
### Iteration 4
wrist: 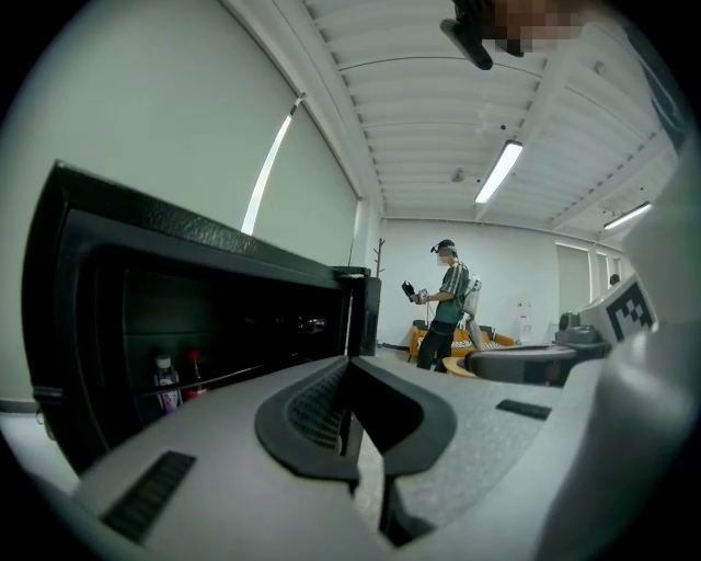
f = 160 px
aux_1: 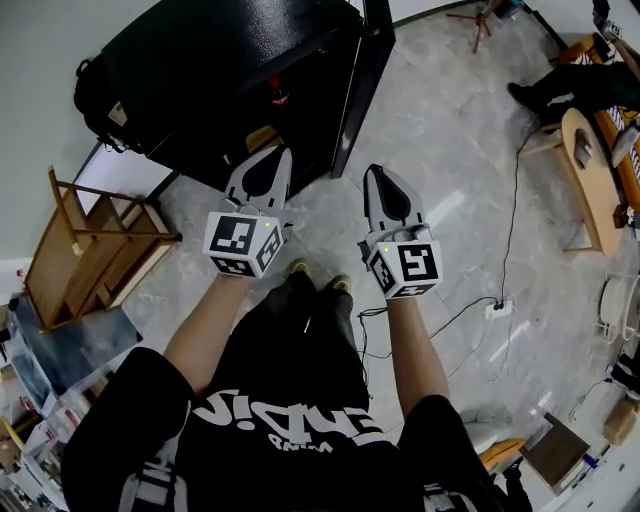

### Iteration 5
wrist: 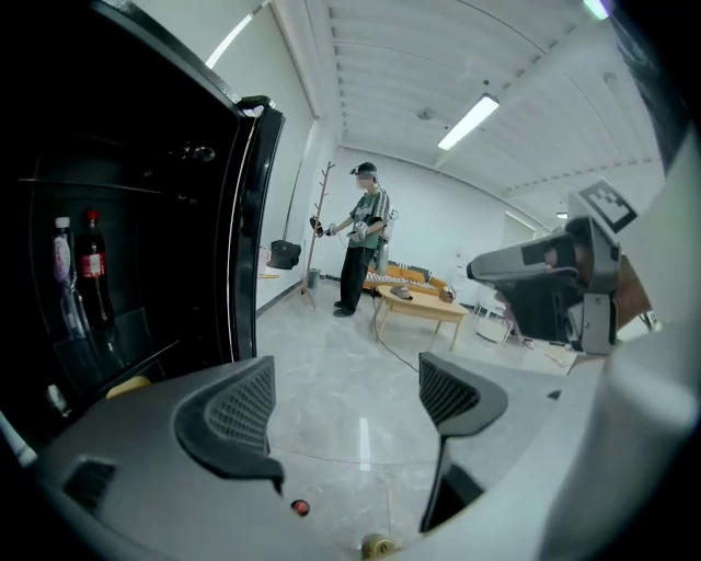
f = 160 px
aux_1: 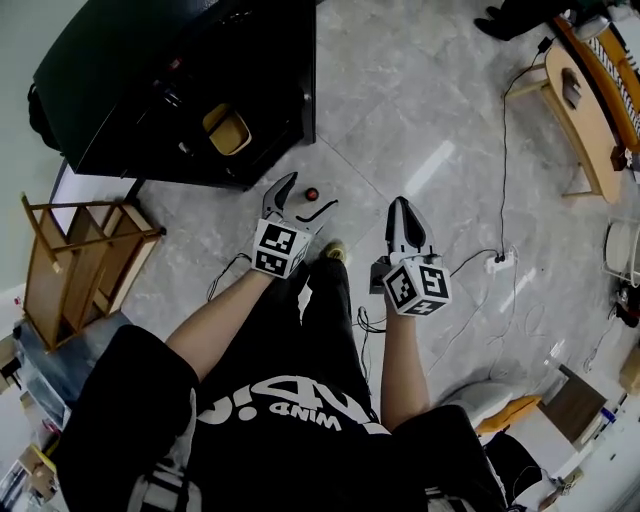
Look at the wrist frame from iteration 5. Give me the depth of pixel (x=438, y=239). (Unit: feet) 10.3
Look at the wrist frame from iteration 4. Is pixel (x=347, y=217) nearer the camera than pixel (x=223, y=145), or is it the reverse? pixel (x=223, y=145)
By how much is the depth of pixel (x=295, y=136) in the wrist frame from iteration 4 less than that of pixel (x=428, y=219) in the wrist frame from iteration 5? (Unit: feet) 6.7
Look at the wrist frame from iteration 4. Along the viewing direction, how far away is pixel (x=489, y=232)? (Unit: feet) 8.9
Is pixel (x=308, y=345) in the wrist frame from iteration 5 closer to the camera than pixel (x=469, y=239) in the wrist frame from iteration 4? Yes
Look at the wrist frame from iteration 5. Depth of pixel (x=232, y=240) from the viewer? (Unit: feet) 0.8
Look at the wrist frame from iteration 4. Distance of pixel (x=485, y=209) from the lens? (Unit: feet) 7.7
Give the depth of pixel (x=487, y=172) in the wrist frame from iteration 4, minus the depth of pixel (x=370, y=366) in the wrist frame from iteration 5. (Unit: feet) 1.9
